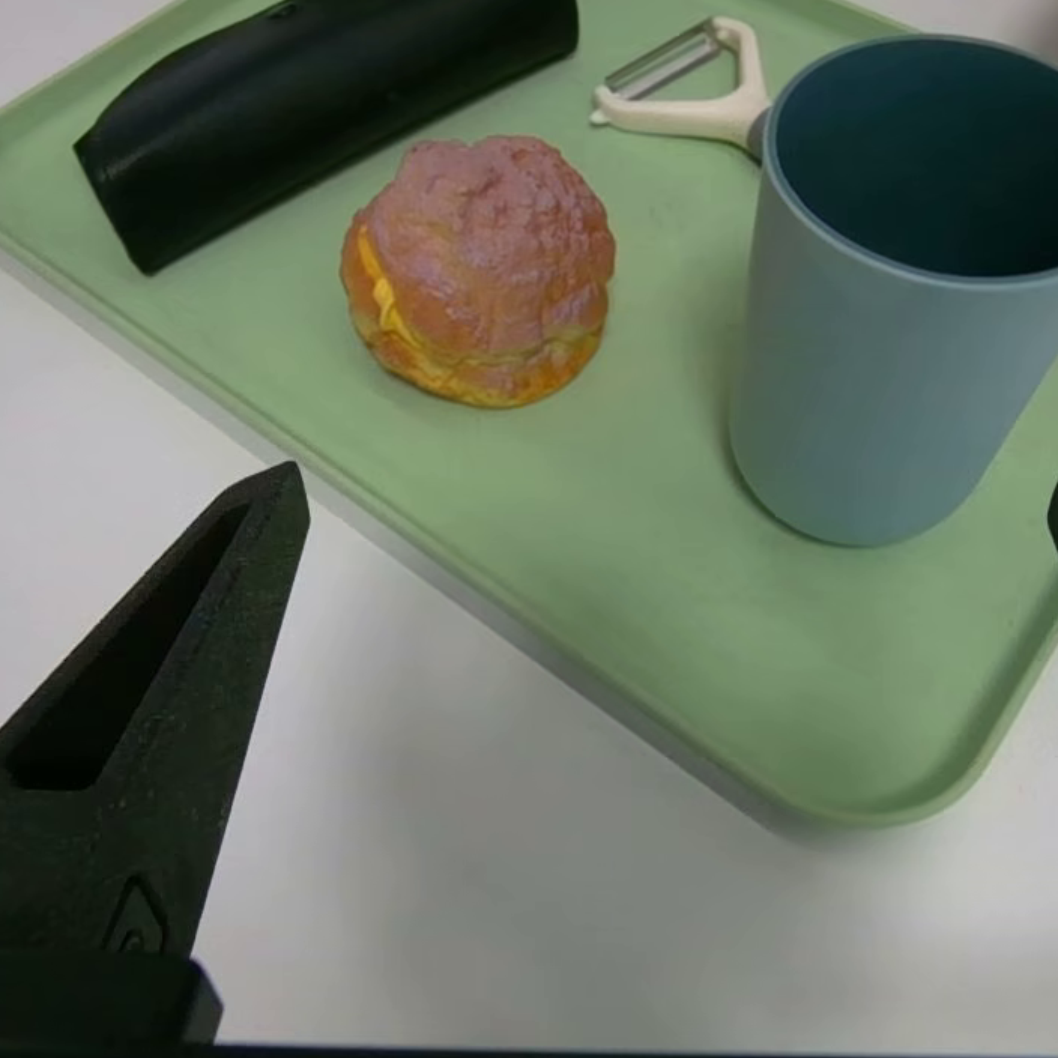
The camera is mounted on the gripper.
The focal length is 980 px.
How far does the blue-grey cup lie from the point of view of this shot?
22.5 centimeters
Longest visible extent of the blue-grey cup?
11.2 centimeters
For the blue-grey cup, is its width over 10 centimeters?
Nope
